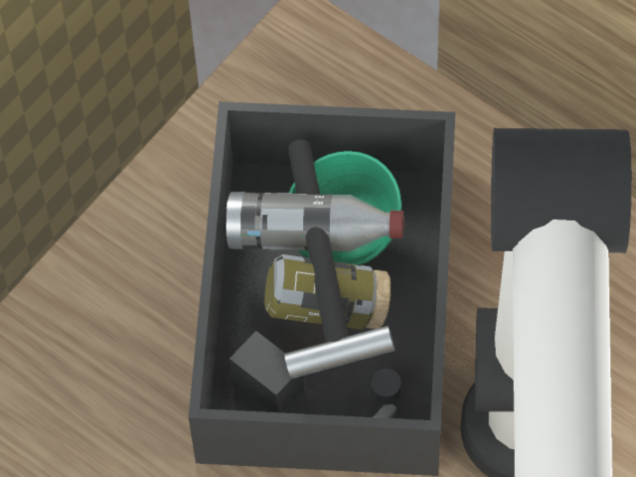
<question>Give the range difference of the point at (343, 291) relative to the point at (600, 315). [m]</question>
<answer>0.57 m</answer>
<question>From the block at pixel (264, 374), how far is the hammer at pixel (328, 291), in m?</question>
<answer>0.13 m</answer>
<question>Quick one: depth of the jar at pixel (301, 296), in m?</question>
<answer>2.78 m</answer>
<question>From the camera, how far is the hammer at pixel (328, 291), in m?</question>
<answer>2.76 m</answer>
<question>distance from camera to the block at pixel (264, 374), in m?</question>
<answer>2.82 m</answer>
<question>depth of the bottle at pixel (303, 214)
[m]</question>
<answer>2.82 m</answer>
